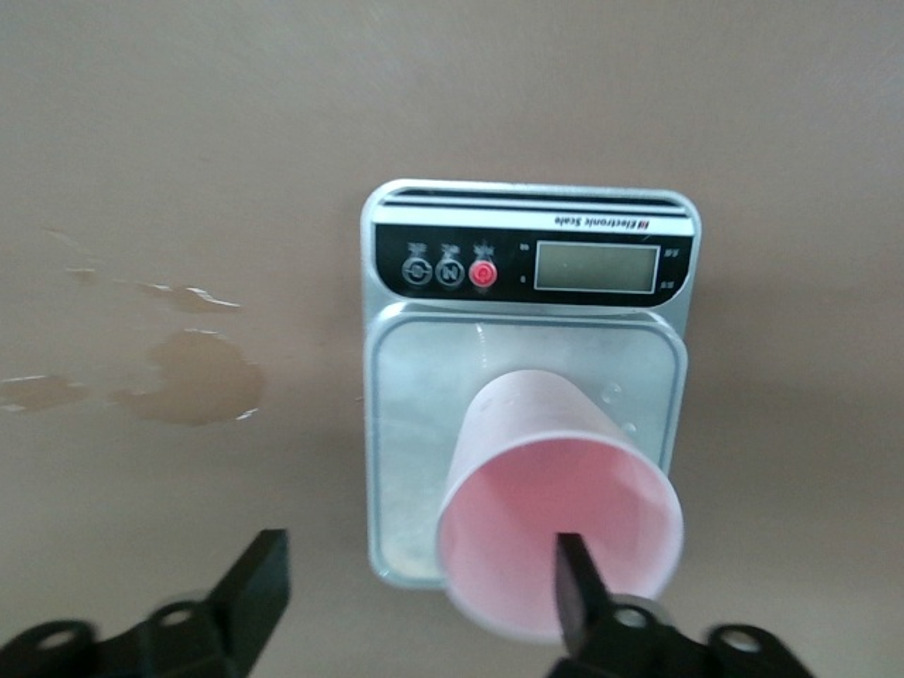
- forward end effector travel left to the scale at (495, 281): 8.9 centimetres
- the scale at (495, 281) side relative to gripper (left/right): right
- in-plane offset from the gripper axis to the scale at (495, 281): right: 2.7 centimetres, then up: 8.3 centimetres
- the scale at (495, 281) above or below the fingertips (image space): above
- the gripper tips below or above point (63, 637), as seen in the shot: above
